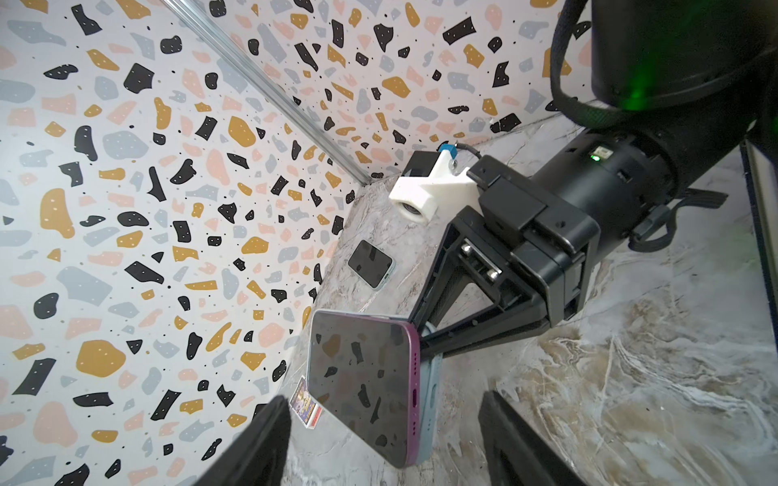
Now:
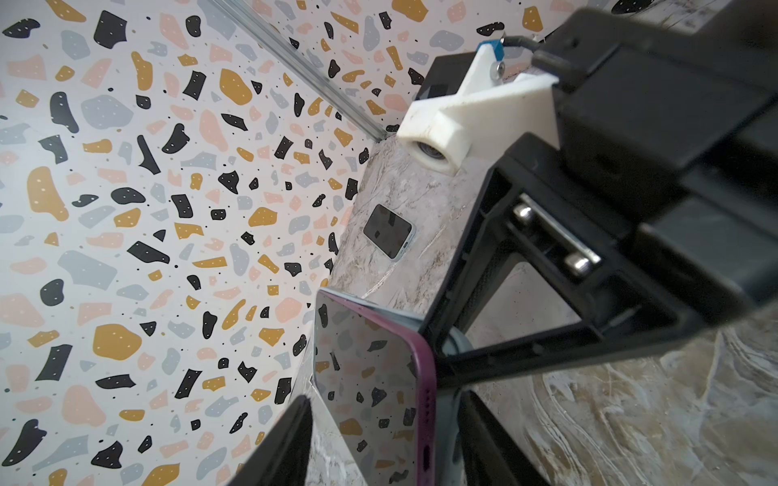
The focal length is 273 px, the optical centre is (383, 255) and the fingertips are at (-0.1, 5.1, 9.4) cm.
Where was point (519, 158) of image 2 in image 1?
[463, 219]
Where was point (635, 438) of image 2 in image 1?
[560, 426]
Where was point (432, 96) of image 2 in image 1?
[412, 175]
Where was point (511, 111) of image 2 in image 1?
[460, 191]
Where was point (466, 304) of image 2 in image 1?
[435, 308]
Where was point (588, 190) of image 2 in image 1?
[496, 237]
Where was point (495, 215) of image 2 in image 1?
[452, 250]
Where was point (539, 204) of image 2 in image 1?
[473, 244]
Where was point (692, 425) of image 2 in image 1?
[596, 411]
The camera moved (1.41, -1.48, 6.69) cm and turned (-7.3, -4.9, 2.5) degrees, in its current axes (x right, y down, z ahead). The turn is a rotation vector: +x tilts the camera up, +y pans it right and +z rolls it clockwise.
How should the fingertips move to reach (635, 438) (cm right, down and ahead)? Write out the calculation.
Match in image 1: (560, 426)
Lens distortion: small
Without the rotation = (560, 426) rotated by (7.3, 4.9, -2.5) degrees = (588, 381)
Parallax in y = 381 - 438 = -57 px
Pixels from centre = 381 - 255 = 126 px
Depth = (focal length * move down - pixels from centre * move ahead) / parallax = (273 * (-1.48) - 126 * 6.69) / (-57) = (-404.04 - 842.94) / (-57) = -1246.98 / (-57) = 21.9 cm
Right of the camera ~ 20.3 cm
Down from the camera ~ 13.7 cm
Offset = (right, down, depth) - fingertips = (20.3, 13.7, 21.9) - (-0.1, 5.1, 9.4) = (20.4, 8.6, 12.5) cm
Between the fingers? no
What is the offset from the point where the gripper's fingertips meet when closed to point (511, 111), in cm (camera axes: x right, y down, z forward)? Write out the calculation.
Match in image 1: (460, 191)
Lens distortion: small
Without the rotation = (460, 191) rotated by (7.3, 4.9, -2.5) degrees = (486, 146)
Parallax in y = 146 - 111 = 35 px
Pixels from centre = 146 - 255 = -109 px
Depth = (focal length * move down - pixels from centre * move ahead) / parallax = (273 * (-1.48) - (-109) * 6.69) / 35 = (-404.04 - (-729.21)) / 35 = 325.17 / 35 = 9.3 cm
Right of the camera ~ 4.4 cm
Down from the camera ~ -4.6 cm
Offset = (right, down, depth) - fingertips = (4.4, -4.6, 9.3) - (-0.1, 5.1, 9.4) = (4.5, -9.7, -0.1) cm
Between the fingers? no
